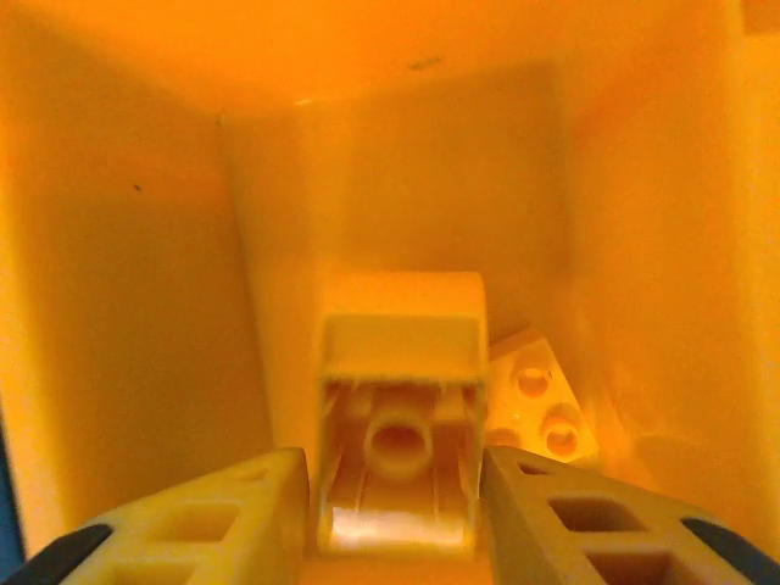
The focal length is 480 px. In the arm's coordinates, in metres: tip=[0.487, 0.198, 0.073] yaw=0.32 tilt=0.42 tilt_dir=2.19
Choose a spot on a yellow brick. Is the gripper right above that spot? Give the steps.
Yellow brick: at (396, 366)
Spot straight below the gripper: (391, 474)
Offset right in the image ≈ 0.002 m
Offset up in the image ≈ 0.023 m
Image right, in the arm's axes = (cos(yaw), sin(yaw)) = (cos(0.32), sin(0.32)) = (0.949, 0.315)
Image up, in the arm's axes = (-sin(yaw), cos(yaw)) = (-0.315, 0.949)
Move = offset right * image right + offset up * image up = 0.002 * (0.949, 0.315) + 0.023 * (-0.315, 0.949) = (-0.005, 0.022) m
New position = tip + move = (0.487, 0.198) + (-0.005, 0.022) = (0.482, 0.220) m
Length of the move = sqrt((-0.005)^2 + 0.022^2) = 0.023 m
Lined up (within 0.02 m)? 0.023 >= 0.02, so no
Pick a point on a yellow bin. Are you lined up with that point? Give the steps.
Yellow bin: at (133, 280)
Spot straight below the gripper: (391, 474)
Offset right in the image ≈ -0.055 m
Offset up in the image ≈ 0.037 m
Image right, in the arm's axes = (cos(yaw), sin(yaw)) = (cos(0.32), sin(0.32)) = (0.949, 0.315)
Image up, in the arm's axes = (-sin(yaw), cos(yaw)) = (-0.315, 0.949)
Move = offset right * image right + offset up * image up = -0.055 * (0.949, 0.315) + 0.037 * (-0.315, 0.949) = (-0.064, 0.018) m
New position = tip + move = (0.487, 0.198) + (-0.064, 0.018) = (0.423, 0.216) m
Length of the move = sqrt((-0.064)^2 + 0.018^2) = 0.066 m
Lined up (within 0.02 m)? 0.066 >= 0.02, so no
